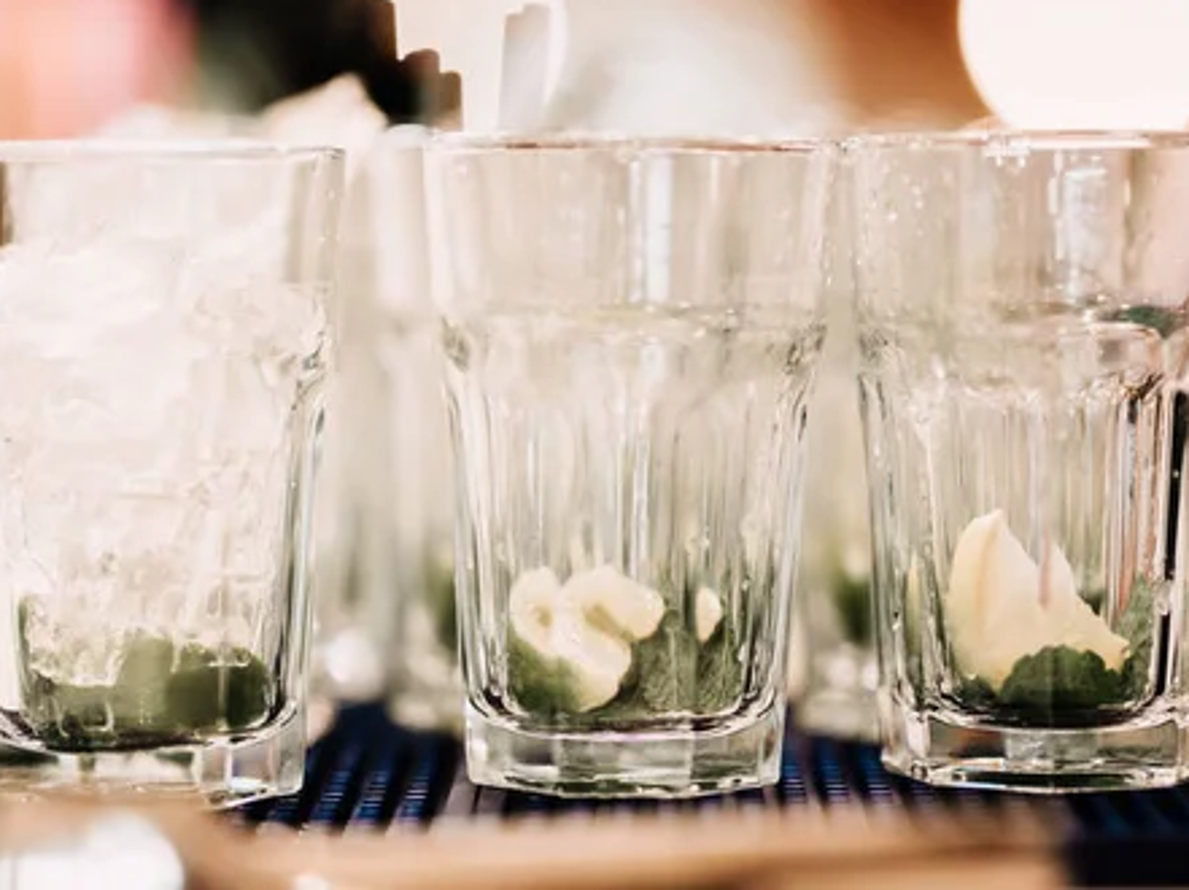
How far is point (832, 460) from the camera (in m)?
0.924
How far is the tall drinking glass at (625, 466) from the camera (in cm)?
81.3
